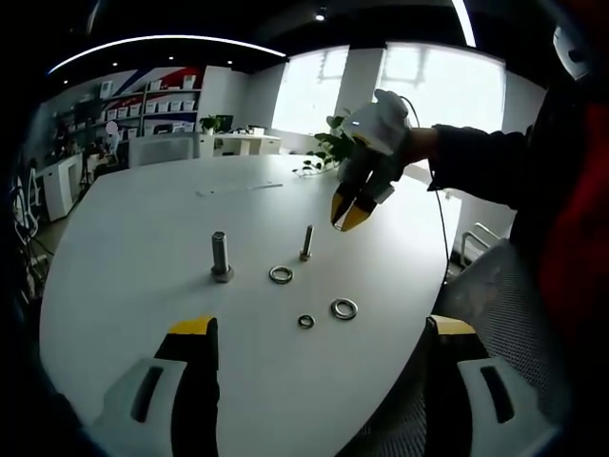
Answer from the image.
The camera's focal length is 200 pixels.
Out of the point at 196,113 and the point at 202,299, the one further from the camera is the point at 196,113.
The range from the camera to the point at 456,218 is 87 cm.
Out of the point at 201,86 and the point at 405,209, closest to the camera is the point at 405,209.
